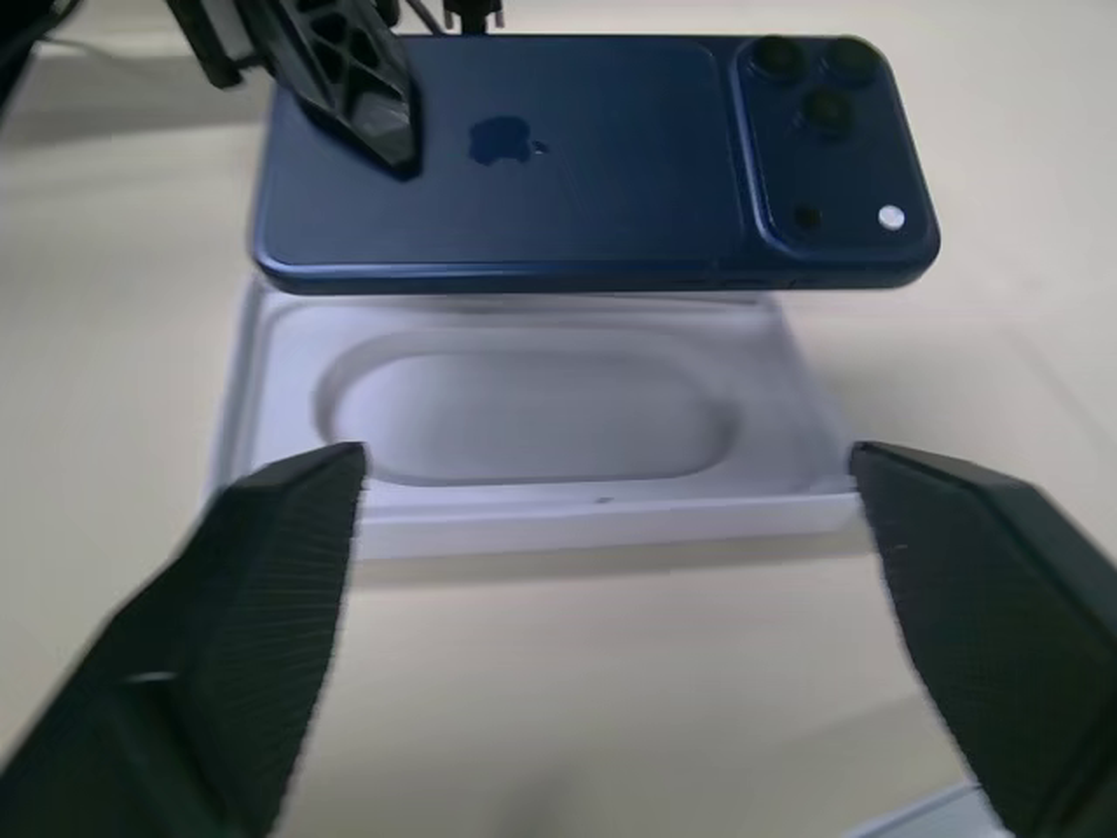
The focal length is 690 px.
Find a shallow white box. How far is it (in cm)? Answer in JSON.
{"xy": [526, 423], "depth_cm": 20.9}
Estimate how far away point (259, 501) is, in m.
0.074
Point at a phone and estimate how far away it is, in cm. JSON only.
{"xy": [634, 161], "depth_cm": 16.1}
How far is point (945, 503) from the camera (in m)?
0.077
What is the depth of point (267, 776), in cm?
6.6
